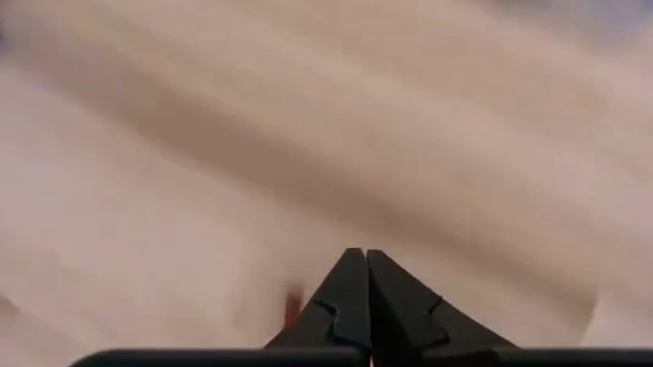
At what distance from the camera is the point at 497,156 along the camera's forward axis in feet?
0.62

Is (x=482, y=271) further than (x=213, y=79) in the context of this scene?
No

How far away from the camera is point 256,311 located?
188 millimetres

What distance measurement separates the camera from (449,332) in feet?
0.20

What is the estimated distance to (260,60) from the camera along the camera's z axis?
211 millimetres

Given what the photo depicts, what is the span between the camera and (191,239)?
19.8 cm

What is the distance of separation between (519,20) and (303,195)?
14.0 cm

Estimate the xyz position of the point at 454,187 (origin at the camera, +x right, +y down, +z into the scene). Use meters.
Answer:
(0.061, 0.002, 0.190)

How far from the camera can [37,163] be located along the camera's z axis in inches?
8.44

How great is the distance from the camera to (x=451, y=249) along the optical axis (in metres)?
0.18

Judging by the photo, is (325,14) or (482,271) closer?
(482,271)

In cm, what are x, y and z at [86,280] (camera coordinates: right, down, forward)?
(-12.2, 4.9, 20.0)

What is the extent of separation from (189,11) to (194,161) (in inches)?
3.31

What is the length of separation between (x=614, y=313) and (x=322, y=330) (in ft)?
0.57

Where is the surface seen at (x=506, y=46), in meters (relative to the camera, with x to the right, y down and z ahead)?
(0.090, -0.069, 0.199)

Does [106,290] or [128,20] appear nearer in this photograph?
[106,290]

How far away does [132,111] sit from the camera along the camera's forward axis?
214mm

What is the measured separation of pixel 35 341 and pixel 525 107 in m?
0.27

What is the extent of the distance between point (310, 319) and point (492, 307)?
14.1cm

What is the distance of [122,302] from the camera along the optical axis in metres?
0.20

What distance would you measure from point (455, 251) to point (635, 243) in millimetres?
80
